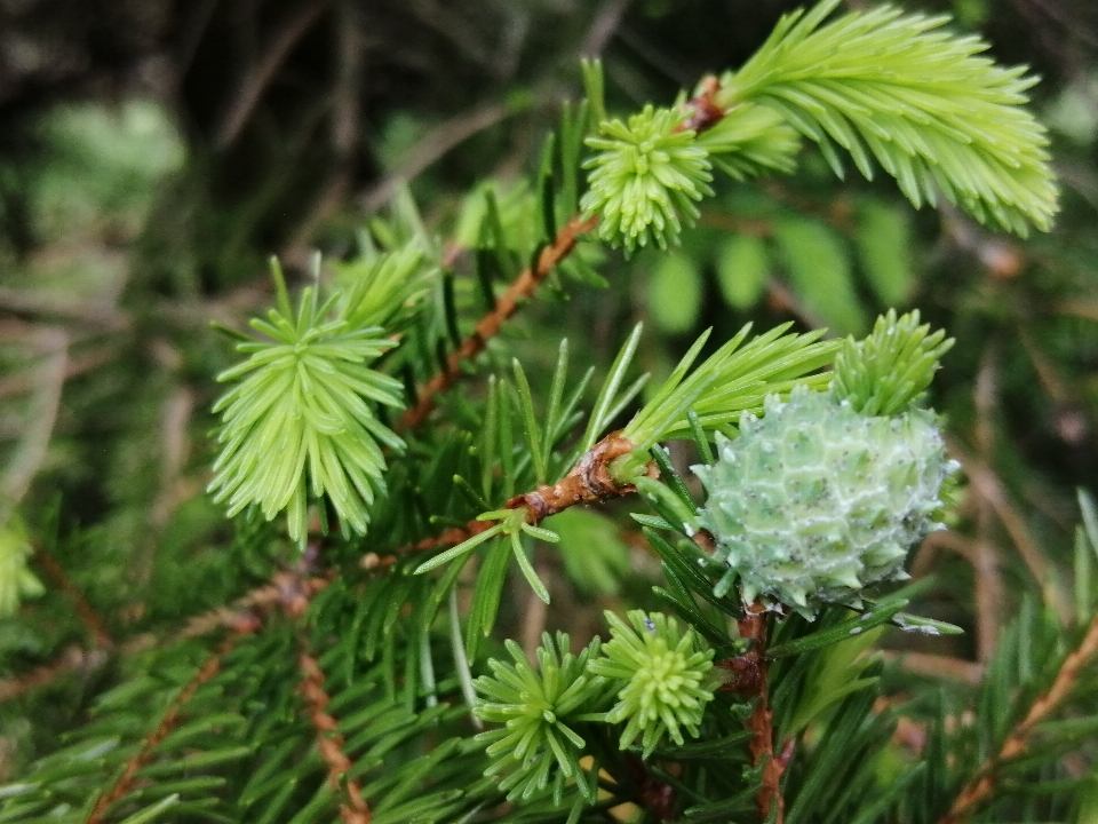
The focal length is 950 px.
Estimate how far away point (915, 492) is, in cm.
8.0
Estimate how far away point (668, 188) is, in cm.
10.3
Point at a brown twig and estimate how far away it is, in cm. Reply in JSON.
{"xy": [538, 272], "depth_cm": 11.8}
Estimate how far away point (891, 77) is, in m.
0.101
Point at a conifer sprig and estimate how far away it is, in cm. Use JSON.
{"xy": [305, 416], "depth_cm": 9.7}
